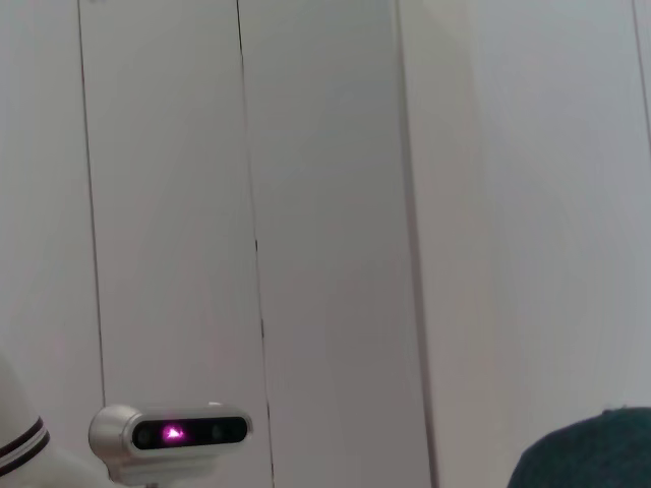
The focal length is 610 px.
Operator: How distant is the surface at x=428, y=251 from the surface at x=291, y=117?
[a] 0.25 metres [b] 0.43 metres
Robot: [b] 0.43 metres
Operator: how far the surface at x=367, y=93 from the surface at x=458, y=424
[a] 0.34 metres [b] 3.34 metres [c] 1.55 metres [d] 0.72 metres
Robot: [d] 0.72 metres
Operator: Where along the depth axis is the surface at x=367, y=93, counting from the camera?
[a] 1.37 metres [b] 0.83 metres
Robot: [a] 1.37 metres
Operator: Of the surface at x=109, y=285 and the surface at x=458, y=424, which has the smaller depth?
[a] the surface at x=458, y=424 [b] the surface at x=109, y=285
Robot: [a] the surface at x=458, y=424
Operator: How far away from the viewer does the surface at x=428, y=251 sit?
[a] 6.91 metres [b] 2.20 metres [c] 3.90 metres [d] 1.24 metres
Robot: [d] 1.24 metres
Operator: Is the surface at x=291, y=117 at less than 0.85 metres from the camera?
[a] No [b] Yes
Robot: [a] No
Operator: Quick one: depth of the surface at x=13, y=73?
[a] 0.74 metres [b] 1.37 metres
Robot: [b] 1.37 metres
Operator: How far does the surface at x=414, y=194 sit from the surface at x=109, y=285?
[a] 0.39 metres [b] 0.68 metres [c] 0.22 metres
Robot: [b] 0.68 metres
